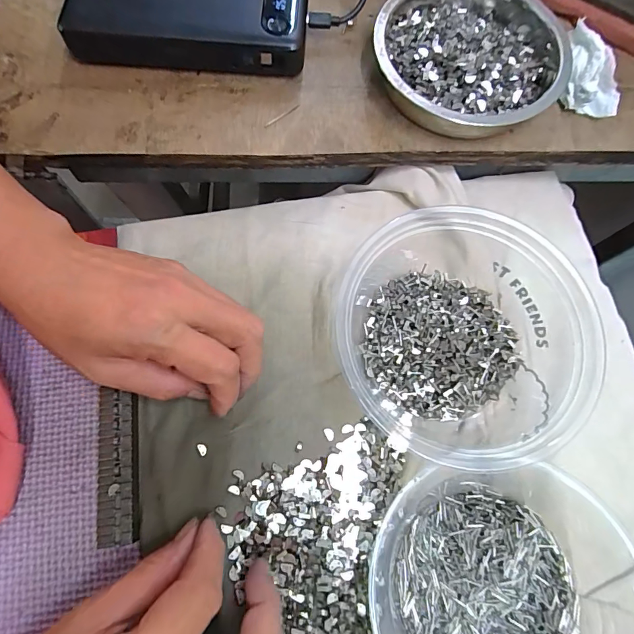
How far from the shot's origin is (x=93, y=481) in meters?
0.230

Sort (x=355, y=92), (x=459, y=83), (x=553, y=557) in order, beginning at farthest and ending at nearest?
(x=355, y=92)
(x=459, y=83)
(x=553, y=557)

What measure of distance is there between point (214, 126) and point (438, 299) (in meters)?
0.182

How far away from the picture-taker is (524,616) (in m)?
0.210

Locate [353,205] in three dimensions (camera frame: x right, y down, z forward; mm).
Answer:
(26, -80, 296)

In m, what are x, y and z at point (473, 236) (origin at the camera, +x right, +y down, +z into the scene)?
(0.105, -0.054, 0.282)

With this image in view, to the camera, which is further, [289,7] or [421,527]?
[289,7]

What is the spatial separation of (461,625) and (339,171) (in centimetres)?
28.9

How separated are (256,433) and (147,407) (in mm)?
65

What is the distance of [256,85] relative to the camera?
10.96 inches

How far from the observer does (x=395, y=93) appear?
0.253 metres

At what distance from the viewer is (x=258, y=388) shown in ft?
0.798

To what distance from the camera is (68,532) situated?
0.223 m

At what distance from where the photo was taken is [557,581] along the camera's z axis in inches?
8.51

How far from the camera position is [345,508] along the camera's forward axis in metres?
0.229

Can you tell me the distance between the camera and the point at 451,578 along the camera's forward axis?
0.214 meters

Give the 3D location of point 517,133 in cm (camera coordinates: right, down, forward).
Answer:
(13.3, -12.2, 27.6)

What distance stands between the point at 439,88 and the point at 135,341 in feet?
0.754

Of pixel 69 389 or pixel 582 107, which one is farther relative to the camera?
pixel 582 107

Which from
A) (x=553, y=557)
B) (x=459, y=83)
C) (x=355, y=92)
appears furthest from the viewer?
(x=355, y=92)

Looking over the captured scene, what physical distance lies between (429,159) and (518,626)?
0.265m

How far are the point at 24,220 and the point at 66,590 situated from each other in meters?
0.190
